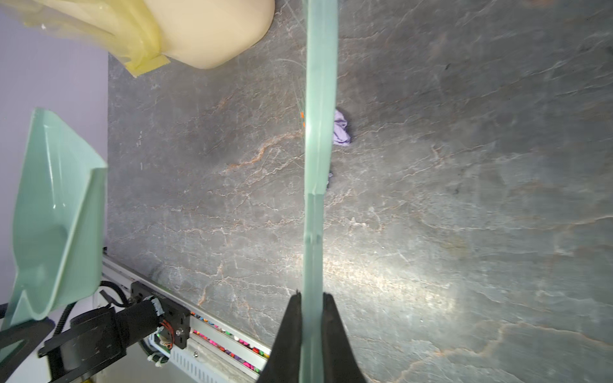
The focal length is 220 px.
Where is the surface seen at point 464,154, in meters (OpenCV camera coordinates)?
(0.152, -0.033, 0.205)

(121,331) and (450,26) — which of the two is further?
(121,331)

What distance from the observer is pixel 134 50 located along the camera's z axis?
0.246 meters

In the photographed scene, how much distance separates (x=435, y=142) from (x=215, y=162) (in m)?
0.324

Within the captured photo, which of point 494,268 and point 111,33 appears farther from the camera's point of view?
point 111,33

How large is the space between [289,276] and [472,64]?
308mm

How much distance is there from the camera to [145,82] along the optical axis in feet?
1.513

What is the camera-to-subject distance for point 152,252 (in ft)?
1.567

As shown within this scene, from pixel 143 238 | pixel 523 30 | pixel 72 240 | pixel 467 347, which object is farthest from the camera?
pixel 143 238

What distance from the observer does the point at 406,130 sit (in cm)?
22.8

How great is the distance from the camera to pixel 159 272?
0.469 metres

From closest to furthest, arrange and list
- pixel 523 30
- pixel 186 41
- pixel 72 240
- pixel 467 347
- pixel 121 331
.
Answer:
pixel 72 240, pixel 523 30, pixel 467 347, pixel 186 41, pixel 121 331

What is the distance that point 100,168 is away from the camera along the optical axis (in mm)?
146

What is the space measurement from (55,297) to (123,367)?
601mm

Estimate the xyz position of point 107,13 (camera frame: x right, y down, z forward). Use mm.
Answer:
(-192, -161, 206)

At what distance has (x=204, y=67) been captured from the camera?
1.141 feet

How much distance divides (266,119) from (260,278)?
22.3 cm

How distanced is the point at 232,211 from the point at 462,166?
0.315m

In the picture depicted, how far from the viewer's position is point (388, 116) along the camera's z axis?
0.235 metres

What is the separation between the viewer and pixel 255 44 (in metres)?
0.316

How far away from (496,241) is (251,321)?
336mm

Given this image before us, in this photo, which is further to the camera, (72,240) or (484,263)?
(484,263)

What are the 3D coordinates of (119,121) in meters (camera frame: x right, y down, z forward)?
(-0.450, -0.159, 0.522)
